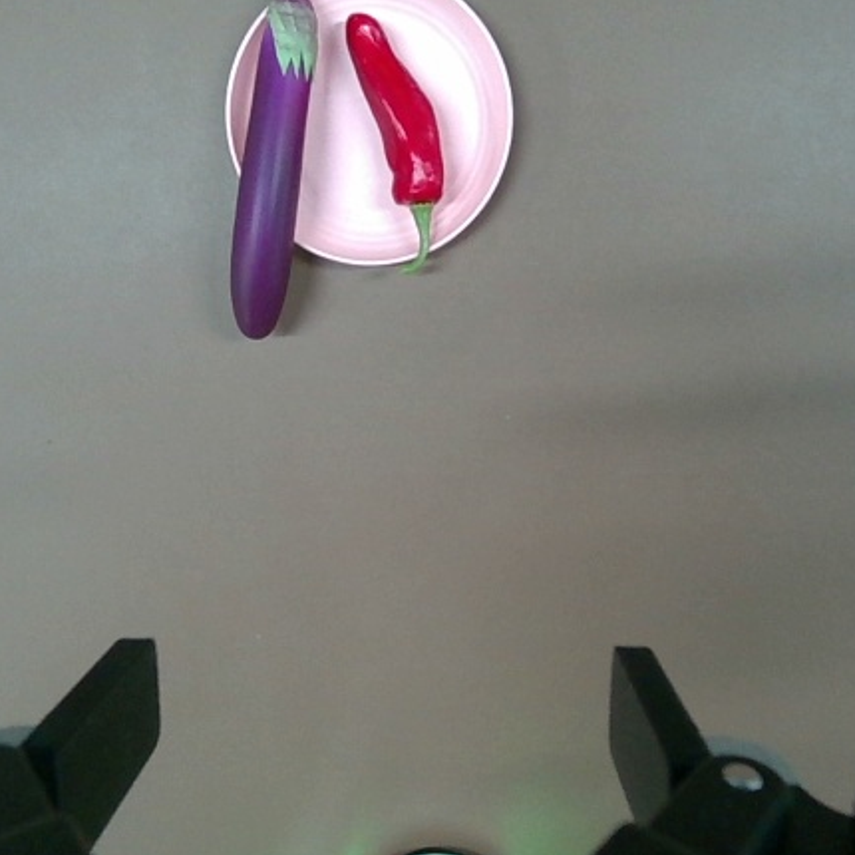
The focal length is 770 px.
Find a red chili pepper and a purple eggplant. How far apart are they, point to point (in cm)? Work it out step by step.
Red chili pepper: pixel (402, 112), depth ≈ 51.2 cm
Purple eggplant: pixel (289, 48), depth ≈ 49.2 cm
Difference in the image plane ≈ 7.9 cm
Depth difference = 51.2 - 49.2 = 2.0 cm
Total distance = √(difference in the image plane² + depth difference²) = √(7.9² + 2.0²) = 8.1 cm
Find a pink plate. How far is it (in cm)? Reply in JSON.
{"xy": [350, 221], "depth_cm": 56.4}
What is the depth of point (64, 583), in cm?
64.5
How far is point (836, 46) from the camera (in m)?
0.53
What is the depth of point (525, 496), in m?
0.62
